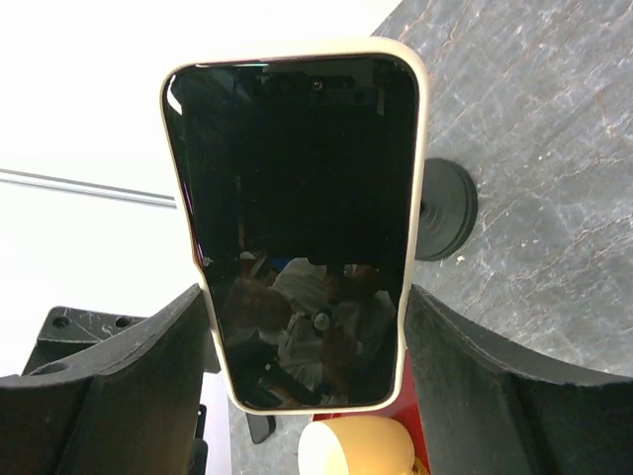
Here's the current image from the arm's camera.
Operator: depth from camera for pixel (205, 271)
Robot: Depth: 0.129 m.
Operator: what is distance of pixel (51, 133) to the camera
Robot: The camera is 0.704 m from pixel (51, 133).
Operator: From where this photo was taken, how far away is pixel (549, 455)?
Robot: That's 0.060 m.
